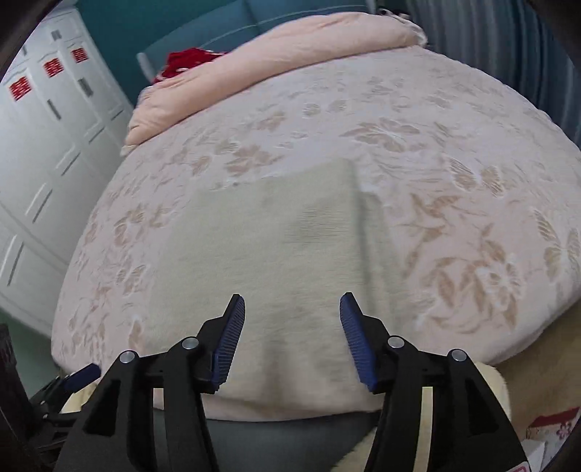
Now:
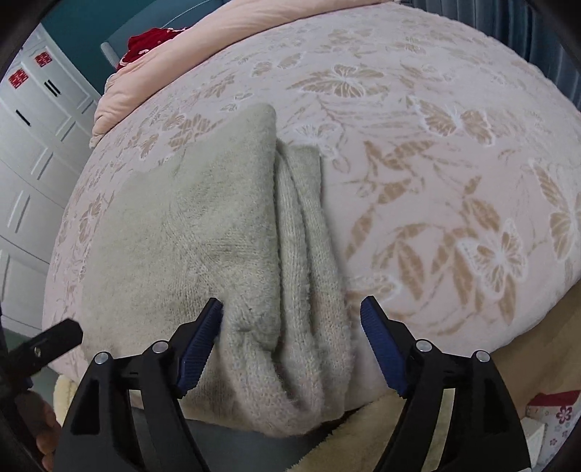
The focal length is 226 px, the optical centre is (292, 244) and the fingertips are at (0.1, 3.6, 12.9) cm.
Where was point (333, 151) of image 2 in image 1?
[388, 199]
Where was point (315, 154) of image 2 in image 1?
[376, 201]
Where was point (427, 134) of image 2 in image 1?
[456, 189]
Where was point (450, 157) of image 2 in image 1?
[472, 208]
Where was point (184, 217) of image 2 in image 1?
[289, 247]
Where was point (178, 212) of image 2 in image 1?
[281, 242]
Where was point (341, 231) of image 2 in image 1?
[398, 260]
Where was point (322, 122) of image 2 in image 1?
[377, 173]
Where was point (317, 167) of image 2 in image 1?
[380, 212]
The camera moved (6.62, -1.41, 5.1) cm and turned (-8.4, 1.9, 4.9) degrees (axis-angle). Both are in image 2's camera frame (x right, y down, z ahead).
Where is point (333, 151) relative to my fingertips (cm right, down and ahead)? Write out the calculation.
Match in image 1: (388, 199)
Lens distortion: too large to triangulate
Estimated depth ≈ 20.6 cm
Right of the camera ≈ 4.1 cm
Down from the camera ≈ -9.2 cm
Offset = (right, down, depth) − fingertips = (4.1, -9.2, 20.6) − (0.1, 3.6, 12.9) = (4.0, -12.8, 7.7) cm
Between the fingers? no
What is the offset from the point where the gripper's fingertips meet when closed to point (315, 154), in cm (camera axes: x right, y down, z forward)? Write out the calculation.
Match in image 1: (376, 201)
Lens distortion: too large to triangulate
Estimated depth ≈ 20.1 cm
Right of the camera ≈ 2.2 cm
Down from the camera ≈ -8.5 cm
Offset = (right, down, depth) − fingertips = (2.2, -8.5, 20.1) − (0.1, 3.6, 12.9) = (2.1, -12.1, 7.2) cm
Between the fingers? no
